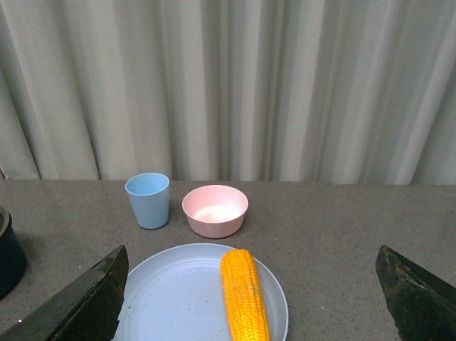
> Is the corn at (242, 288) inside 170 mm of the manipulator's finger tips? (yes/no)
No
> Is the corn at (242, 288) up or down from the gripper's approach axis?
Down
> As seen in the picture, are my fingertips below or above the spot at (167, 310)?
Above
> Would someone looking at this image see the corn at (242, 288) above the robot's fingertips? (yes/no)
No
